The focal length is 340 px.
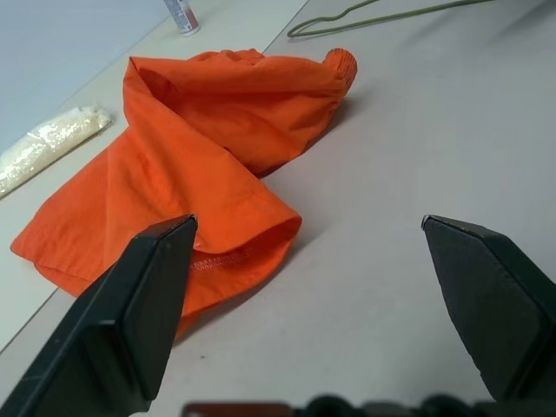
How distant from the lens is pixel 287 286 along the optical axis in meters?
0.203

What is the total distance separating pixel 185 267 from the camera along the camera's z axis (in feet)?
0.305

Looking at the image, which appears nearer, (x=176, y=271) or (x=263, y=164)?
(x=176, y=271)

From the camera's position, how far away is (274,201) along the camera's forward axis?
0.209m

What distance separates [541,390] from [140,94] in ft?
0.868

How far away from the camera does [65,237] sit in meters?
0.292

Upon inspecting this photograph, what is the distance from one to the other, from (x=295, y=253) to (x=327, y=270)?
0.026 meters

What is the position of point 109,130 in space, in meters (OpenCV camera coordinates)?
(-0.220, -0.104, 0.448)

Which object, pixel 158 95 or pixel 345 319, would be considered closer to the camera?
pixel 345 319

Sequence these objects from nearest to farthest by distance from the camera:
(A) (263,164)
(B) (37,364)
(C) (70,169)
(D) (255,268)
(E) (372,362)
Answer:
(B) (37,364) < (E) (372,362) < (D) (255,268) < (A) (263,164) < (C) (70,169)

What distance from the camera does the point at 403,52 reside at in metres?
0.321

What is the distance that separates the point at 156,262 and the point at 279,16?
1.737 feet

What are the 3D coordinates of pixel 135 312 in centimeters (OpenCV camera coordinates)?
(-2.6, 1.9, 6.3)

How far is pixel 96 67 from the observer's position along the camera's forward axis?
2.067 ft

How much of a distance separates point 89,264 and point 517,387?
282 millimetres

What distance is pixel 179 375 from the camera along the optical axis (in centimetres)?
18.6

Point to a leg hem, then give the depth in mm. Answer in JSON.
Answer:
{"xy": [234, 253], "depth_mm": 212}

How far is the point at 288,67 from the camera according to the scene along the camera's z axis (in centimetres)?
25.2
